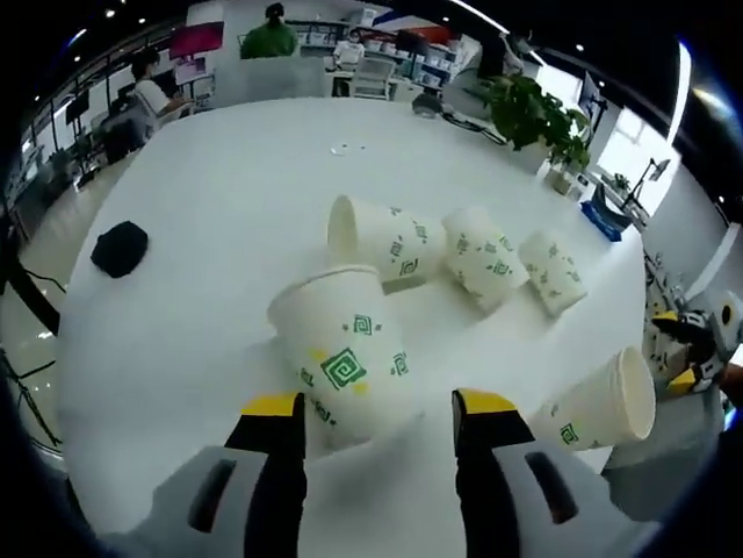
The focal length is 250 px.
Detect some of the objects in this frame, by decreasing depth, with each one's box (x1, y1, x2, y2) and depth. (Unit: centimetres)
- white office chair: [349, 57, 396, 100]; 205.3 cm
- black round object: [412, 93, 442, 117]; 71.0 cm
- green potted plant: [484, 76, 590, 172]; 46.9 cm
- white paper cup: [518, 231, 587, 317]; 20.8 cm
- white paper cup: [443, 207, 529, 312]; 18.4 cm
- white paper cup: [327, 195, 446, 282]; 16.7 cm
- white paper cup: [268, 266, 416, 449]; 10.8 cm

